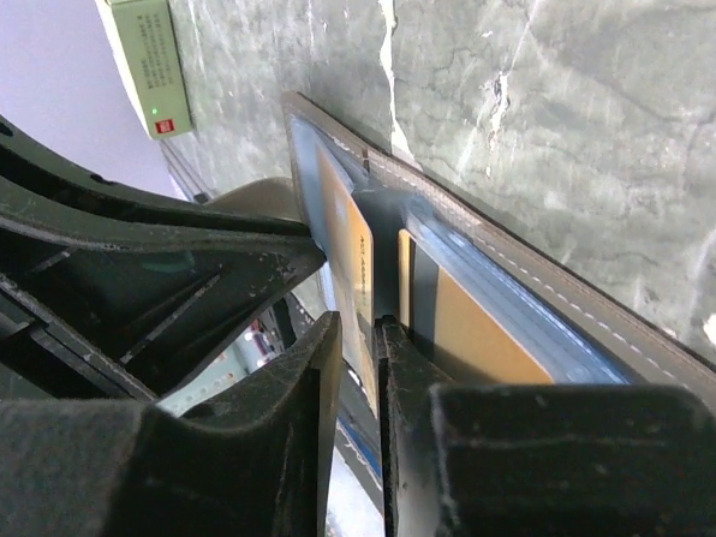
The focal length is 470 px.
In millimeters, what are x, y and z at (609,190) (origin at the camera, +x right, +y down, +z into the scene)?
(39, -12, 72)

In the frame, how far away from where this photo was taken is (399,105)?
0.11 m

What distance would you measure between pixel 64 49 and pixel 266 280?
48.6 centimetres

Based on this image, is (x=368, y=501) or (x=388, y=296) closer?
(x=388, y=296)

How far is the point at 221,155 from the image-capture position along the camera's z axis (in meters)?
0.32

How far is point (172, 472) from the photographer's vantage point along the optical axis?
0.04 metres

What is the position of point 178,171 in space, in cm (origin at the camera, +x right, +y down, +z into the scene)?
(-21.1, -11.5, 56.2)

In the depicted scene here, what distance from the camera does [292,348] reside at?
0.11 metres

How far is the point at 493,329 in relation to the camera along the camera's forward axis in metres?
0.10

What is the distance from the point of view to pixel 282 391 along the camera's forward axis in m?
0.09

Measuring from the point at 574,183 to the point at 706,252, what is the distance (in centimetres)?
2.2

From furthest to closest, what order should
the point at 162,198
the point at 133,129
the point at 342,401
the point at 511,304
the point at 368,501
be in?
the point at 133,129 > the point at 368,501 > the point at 342,401 > the point at 162,198 > the point at 511,304

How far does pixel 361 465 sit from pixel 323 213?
0.18 meters

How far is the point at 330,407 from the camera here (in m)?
0.12

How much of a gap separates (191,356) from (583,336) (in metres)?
0.14

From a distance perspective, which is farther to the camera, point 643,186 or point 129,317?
point 129,317

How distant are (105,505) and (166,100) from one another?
0.36 meters

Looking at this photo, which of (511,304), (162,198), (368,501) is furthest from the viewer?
(368,501)

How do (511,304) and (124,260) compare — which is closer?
(511,304)

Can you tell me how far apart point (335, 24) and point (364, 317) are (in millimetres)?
86

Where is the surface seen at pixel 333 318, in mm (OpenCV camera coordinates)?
(-7, 15, 140)

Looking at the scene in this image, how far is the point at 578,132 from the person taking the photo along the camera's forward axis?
73 mm

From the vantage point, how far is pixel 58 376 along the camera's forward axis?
14.9 cm
